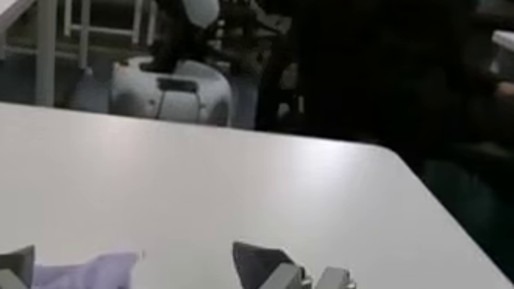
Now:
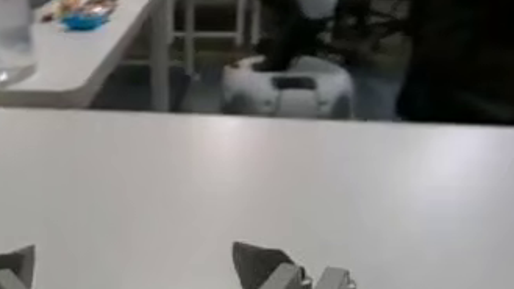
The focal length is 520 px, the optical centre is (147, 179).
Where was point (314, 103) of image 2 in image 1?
[195, 106]
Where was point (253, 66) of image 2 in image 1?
[141, 66]
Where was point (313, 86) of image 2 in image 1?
[195, 90]
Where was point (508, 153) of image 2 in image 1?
[292, 158]
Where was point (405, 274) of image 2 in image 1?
[172, 251]
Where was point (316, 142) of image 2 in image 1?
[137, 138]
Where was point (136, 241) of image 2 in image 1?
out of view
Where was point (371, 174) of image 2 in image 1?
[174, 168]
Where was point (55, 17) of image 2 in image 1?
out of view
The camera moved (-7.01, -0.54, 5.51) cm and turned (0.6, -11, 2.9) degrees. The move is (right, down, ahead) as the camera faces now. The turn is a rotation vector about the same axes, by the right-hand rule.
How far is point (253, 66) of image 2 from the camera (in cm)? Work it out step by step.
Same point in image 1: (141, 66)
Lens distortion: small
With the camera's turn undone = (141, 66) rotated by (-0.6, 11, -2.9) degrees = (236, 68)
Disparity in x = 236 - 253 = -17 px
Pixels from centre = 236 - 147 = 89 px
Depth = (focal length * move right - pixels from centre * move ahead) / disparity = (520 * (-7.01) - 89 * 5.51) / (-17) = (-3645.2 - 490.39) / (-17) = -4135.59 / (-17) = 243.3 cm
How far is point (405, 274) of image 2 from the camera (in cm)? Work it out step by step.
Same point in image 1: (172, 251)
Lens distortion: small
With the camera's turn undone = (172, 251) rotated by (-0.6, 11, -2.9) degrees = (278, 255)
Disparity in x = 278 - 405 = -127 px
Pixels from centre = 278 - 147 = 131 px
Depth = (focal length * move right - pixels from centre * move ahead) / disparity = (520 * (-7.01) - 131 * 5.51) / (-127) = (-3645.2 - 721.81) / (-127) = -4367.01 / (-127) = 34.4 cm
